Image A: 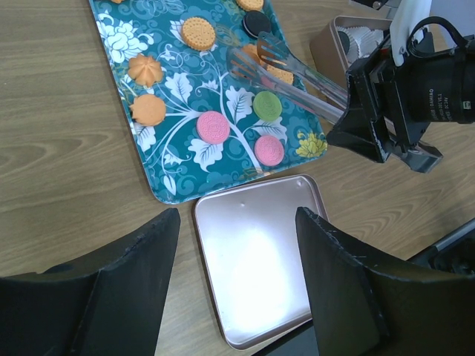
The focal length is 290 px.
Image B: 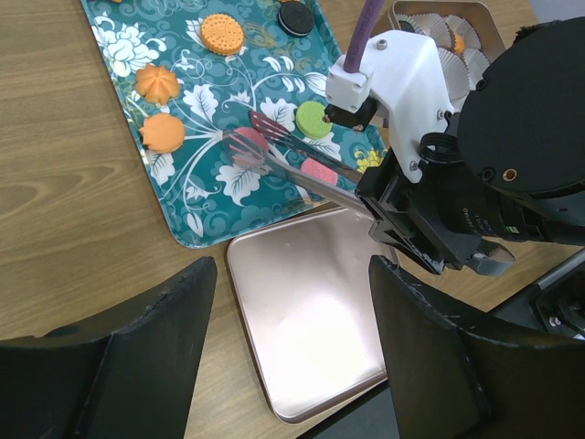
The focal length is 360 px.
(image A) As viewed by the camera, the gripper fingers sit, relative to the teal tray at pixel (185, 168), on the right.
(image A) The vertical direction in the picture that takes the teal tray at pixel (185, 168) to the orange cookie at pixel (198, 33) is up.
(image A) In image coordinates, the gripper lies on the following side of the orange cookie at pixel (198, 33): right.
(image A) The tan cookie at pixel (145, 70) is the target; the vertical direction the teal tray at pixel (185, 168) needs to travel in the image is up.
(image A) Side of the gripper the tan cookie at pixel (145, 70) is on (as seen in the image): left
